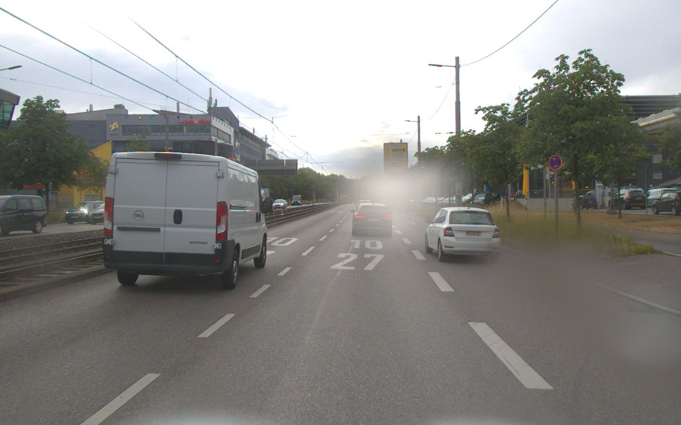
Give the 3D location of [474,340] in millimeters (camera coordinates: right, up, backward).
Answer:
(1566, -1432, -7174)

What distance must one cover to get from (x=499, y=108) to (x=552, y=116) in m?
8.66

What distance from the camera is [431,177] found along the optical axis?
4763cm

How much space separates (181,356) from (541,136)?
16.3 meters

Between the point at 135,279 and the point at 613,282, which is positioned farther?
the point at 613,282

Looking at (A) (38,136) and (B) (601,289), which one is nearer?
(B) (601,289)

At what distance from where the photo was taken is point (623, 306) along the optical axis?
10020 millimetres

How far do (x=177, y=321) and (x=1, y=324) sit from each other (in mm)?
2012

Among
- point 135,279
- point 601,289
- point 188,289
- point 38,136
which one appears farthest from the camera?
point 38,136

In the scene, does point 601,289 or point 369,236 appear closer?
point 601,289

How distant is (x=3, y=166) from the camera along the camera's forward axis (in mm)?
53986

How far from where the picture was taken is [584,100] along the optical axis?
1937 cm

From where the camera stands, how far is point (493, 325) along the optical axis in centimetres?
809

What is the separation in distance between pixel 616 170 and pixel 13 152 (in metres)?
45.2

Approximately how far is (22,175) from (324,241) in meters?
36.6

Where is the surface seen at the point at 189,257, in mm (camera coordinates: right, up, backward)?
(-2282, -650, -9310)

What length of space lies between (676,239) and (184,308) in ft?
56.6

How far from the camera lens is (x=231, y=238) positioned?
32.8 feet

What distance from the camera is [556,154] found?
17487 mm

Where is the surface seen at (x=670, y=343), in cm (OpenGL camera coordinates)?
(393, -149, -724)

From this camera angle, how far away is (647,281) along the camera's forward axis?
12.4m

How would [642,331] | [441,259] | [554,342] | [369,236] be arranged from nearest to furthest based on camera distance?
[554,342]
[642,331]
[441,259]
[369,236]

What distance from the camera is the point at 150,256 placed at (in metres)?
9.34
